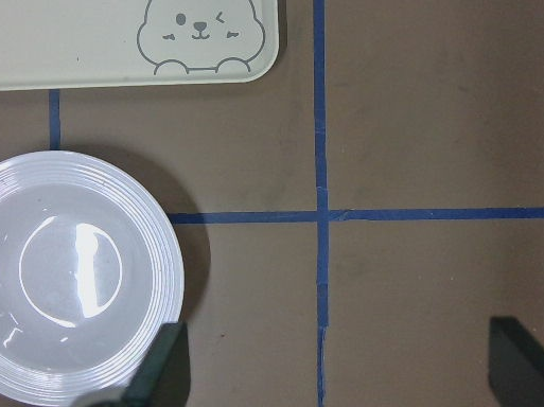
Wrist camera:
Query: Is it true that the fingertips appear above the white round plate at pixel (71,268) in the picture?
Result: No
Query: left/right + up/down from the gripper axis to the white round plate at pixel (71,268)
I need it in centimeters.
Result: Left by 22.1 centimeters, down by 8.0 centimeters
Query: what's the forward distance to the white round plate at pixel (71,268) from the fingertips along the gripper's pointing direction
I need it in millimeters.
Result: 282 millimeters
